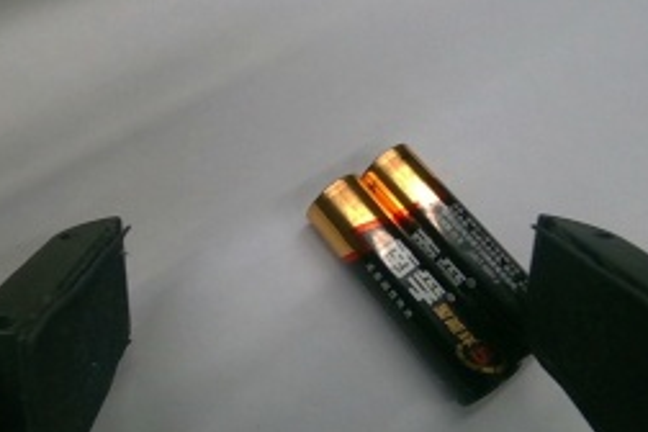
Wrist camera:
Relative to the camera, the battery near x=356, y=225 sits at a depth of 11.5 centimeters.
